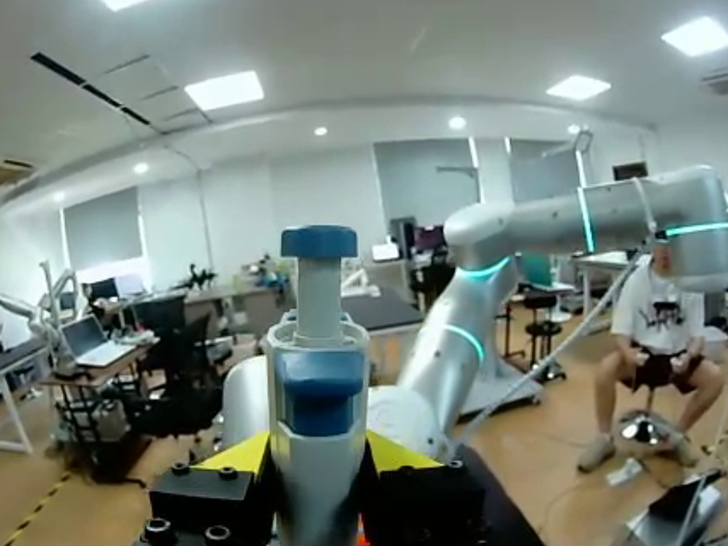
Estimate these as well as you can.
| farther item, point (133,517) vs point (34,285) | point (34,285) |
| farthest of point (539,522) and point (260,316) | point (260,316) |
| camera range to point (348,12) (meters) | 1.9 |
| camera-to-point (295,43) distance (meters) | 2.2 |
| point (178,104) depth (from camera) (meters) | 2.7 |
| point (260,316) → point (295,43) length (meters) | 2.8 |
